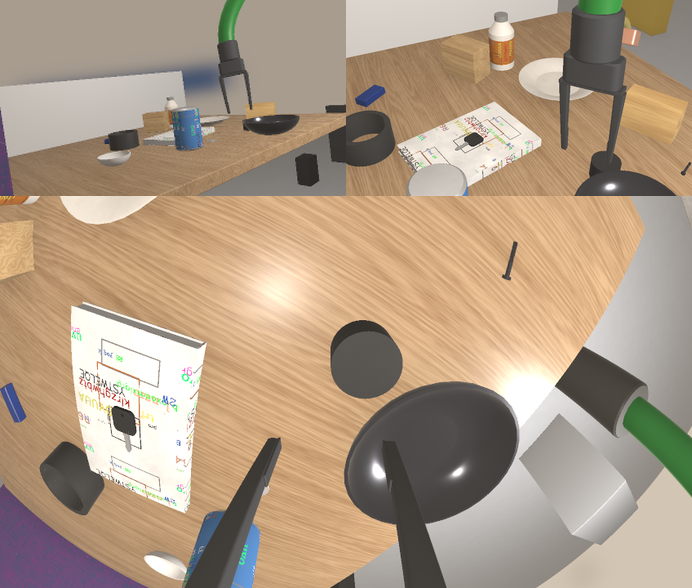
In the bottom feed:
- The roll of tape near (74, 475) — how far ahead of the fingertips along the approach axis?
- About 0.012 meters.
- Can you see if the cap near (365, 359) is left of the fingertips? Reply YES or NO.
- NO.
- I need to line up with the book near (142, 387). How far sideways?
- 0.162 meters to the left.
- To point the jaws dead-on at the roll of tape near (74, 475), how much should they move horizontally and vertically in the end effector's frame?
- 0.321 meters to the left and 0.082 meters down.
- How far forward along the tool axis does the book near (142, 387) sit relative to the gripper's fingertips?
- About 0.034 meters.
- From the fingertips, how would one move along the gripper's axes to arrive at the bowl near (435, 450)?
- 0.093 meters to the right, 0.055 meters down and 0.072 meters forward.
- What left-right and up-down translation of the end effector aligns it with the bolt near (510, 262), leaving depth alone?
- 0.135 meters to the right and 0.119 meters up.
